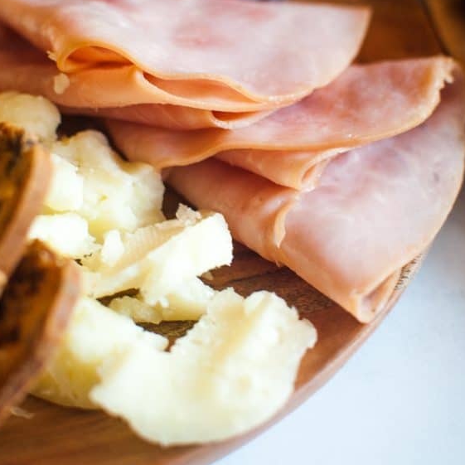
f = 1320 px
(1) Find the depth of the white cheddar cheese at (210, 372). [inches]
Solution: 8.9 inches
(2) Roughly how long would you say the white cheddar cheese at (210, 372) is (inches)?
Solution: 1.5 inches
